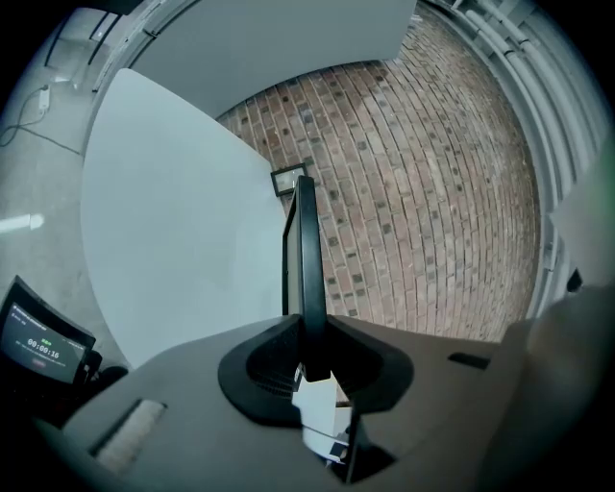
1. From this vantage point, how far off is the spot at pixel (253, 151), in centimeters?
That's 45.9 cm.
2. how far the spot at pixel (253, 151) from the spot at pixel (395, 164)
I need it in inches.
That's roughly 22.3 in.
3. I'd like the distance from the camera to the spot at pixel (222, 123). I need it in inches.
Close to 23.4 in.
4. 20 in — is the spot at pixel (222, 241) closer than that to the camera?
yes
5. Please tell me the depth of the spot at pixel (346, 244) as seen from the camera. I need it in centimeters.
I'd estimate 61.3 cm.
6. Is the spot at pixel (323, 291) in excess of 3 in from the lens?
yes
